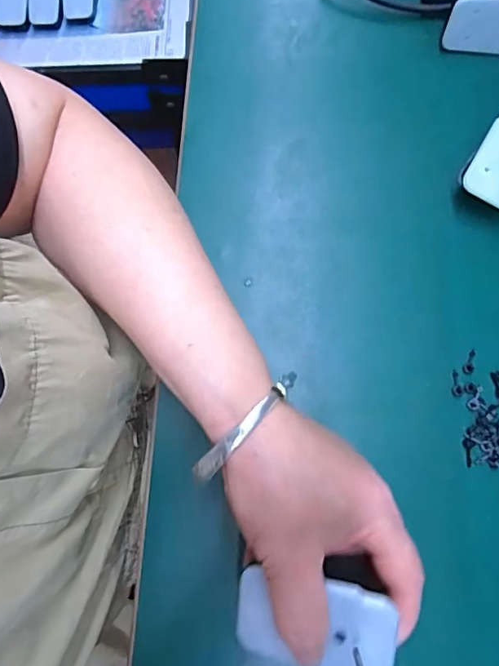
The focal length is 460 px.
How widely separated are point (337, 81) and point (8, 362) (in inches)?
13.24

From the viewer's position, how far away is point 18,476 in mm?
201

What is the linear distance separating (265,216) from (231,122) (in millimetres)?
85

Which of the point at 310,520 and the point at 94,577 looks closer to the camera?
the point at 310,520

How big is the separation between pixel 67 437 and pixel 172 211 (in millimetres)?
119

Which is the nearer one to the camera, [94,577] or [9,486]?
[9,486]

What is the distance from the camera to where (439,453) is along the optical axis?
0.306 metres

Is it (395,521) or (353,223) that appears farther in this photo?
(353,223)

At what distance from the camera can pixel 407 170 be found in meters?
0.344

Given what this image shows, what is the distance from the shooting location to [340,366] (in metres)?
0.322

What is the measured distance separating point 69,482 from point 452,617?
23.9 centimetres

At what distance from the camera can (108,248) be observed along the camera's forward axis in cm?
21.7

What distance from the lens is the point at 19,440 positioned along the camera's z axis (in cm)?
18.8

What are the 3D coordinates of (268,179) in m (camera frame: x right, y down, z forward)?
(0.015, -0.118, 0.346)

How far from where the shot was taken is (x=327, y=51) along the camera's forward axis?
0.375 meters

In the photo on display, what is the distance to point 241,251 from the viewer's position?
33.7cm

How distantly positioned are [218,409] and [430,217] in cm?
22.8

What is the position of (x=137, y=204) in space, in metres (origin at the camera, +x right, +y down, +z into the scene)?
(-0.056, -0.064, 0.226)

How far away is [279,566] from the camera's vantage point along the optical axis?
20.0cm

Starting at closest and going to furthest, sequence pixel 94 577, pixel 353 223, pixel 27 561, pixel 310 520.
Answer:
1. pixel 310 520
2. pixel 27 561
3. pixel 94 577
4. pixel 353 223

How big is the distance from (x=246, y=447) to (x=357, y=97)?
1.008 ft

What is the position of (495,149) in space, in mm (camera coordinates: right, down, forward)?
(170, -127, 310)

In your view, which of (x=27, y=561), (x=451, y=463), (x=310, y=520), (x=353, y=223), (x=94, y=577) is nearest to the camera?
(x=310, y=520)
